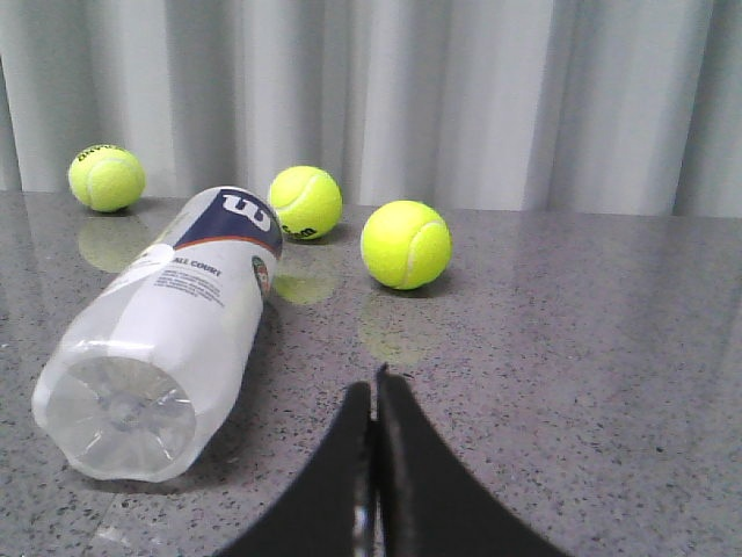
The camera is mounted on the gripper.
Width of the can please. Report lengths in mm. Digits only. 74
